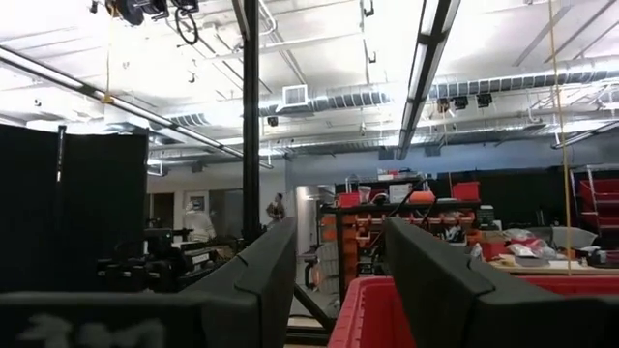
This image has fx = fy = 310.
Estimate the camera's range to the surface at <589, 221>. [m]
Answer: 3.79 meters.
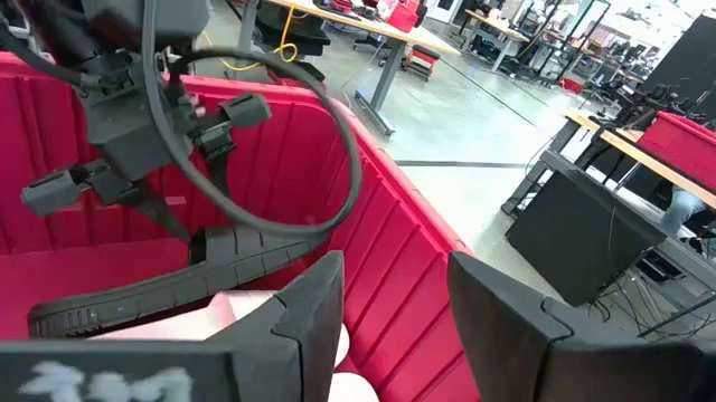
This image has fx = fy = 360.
Estimate the camera's range to the surface at <33, 235>. [m]
Answer: 0.35 meters.
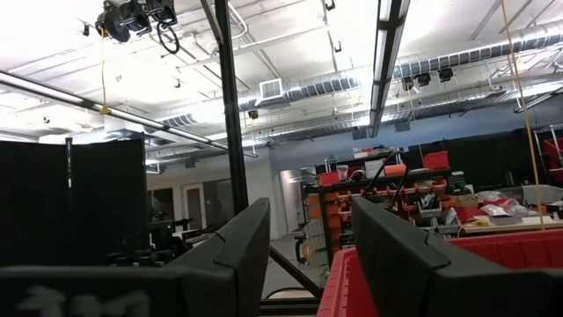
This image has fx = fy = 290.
Estimate the camera's range to the surface at <78, 200>. [m]
Answer: 2.12 meters.
